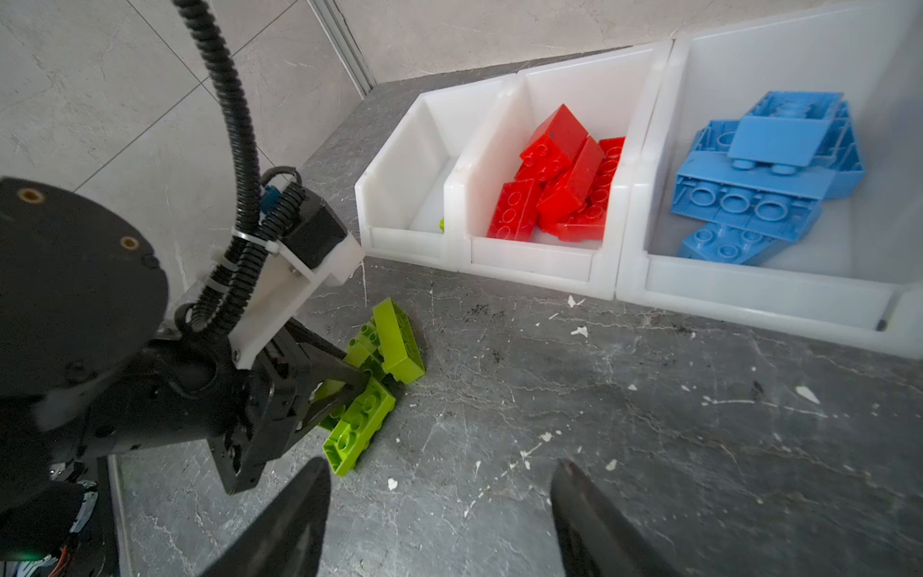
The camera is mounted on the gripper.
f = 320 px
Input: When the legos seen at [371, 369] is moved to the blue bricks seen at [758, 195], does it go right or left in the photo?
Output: right
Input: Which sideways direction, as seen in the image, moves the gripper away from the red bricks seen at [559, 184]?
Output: left
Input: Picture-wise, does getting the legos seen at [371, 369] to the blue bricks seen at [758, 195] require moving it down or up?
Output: up
